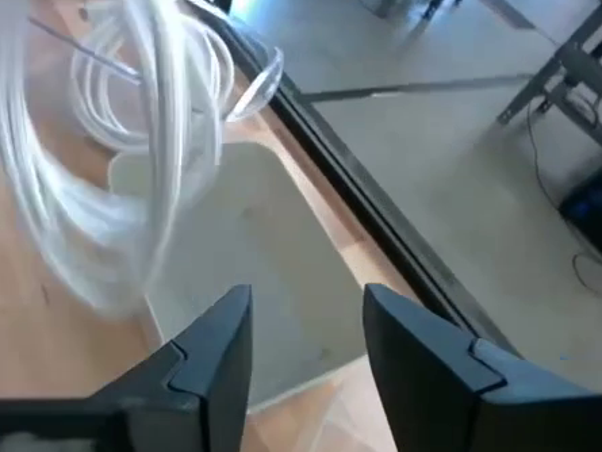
**Question:** Is it necessary for the bin at <253, 264> to move right to become aligned with the motionless gripper?
Options: Yes | No
**Answer:** Yes

**Question:** To reach the blurred coil at <91, 169>, does the bin at <253, 264> need to go left or right, judging by the image?
Options: left | right
**Answer:** left

**Question:** Answer down or up: on screen, which way is the blurred coil at <91, 169> from the bin at <253, 264>?
Options: up | down
**Answer:** up

